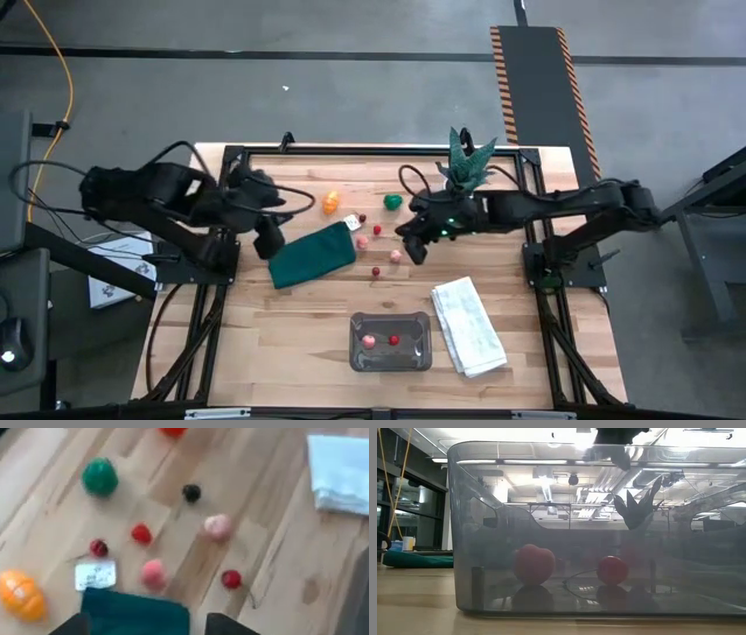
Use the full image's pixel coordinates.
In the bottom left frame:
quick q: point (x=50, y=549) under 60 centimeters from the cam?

yep

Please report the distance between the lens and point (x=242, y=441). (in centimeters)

about 58.4 centimeters

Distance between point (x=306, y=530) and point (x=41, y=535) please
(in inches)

about 13.5 inches

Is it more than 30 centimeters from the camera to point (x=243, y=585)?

yep

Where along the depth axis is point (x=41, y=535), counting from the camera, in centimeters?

about 46.9 centimeters

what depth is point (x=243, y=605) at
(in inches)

about 18.2 inches

